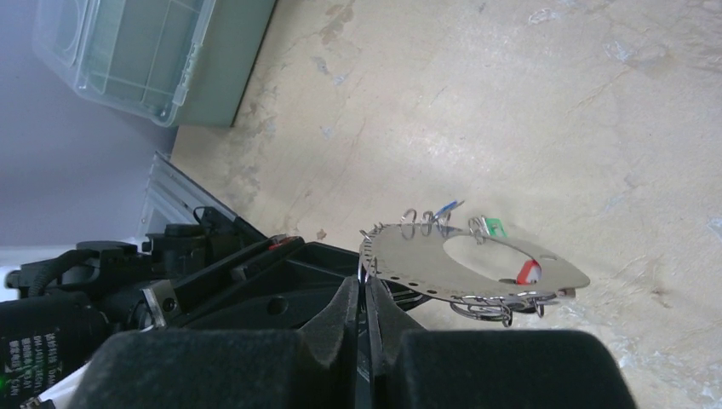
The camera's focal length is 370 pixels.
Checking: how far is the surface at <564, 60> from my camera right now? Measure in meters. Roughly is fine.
Approx. 0.35 m.
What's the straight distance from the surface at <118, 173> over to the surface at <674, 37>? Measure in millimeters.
Approx. 809 mm.
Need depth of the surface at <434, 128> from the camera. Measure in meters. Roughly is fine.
Approx. 0.41 m.
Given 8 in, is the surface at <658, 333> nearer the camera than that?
No.
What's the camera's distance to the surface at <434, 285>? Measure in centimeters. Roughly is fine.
Approx. 18 cm.
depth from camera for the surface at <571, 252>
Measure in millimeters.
Approx. 341 mm.
